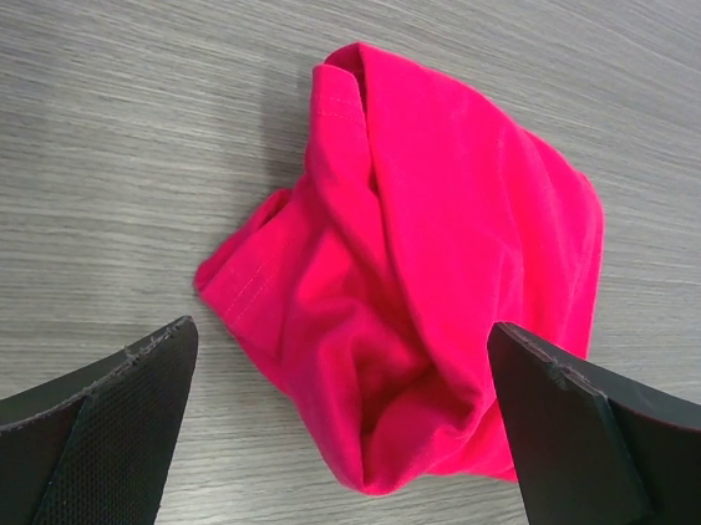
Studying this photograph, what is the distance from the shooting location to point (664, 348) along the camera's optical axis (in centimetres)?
38.5

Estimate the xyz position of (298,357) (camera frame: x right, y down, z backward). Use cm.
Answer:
(-2.1, 3.9, -19.7)

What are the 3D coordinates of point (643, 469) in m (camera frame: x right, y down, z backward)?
(0.045, 0.032, -0.073)

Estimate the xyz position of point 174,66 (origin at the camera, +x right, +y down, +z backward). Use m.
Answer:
(-0.087, -0.097, -0.244)

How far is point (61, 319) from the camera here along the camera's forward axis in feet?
0.67

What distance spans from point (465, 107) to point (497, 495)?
22.5cm

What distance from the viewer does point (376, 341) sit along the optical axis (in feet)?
0.67

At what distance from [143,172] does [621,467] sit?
0.22m

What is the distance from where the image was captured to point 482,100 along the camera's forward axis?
0.26 meters

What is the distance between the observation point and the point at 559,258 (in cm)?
27.1

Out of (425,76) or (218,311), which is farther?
(425,76)

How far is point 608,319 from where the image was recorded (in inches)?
14.15

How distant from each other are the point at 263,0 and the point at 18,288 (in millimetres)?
192

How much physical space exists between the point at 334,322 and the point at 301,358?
19mm

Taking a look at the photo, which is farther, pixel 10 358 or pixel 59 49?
pixel 59 49

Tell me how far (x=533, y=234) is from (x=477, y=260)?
62 mm

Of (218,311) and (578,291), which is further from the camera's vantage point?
(578,291)

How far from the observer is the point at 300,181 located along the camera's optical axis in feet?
0.78

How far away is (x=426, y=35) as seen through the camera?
12.68 inches

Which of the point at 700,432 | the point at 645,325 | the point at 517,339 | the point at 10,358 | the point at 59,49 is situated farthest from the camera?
the point at 645,325

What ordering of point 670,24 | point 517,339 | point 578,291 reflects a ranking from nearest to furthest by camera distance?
point 517,339 → point 578,291 → point 670,24

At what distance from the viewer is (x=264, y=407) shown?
23.5 cm

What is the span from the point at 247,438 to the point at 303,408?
0.05 m
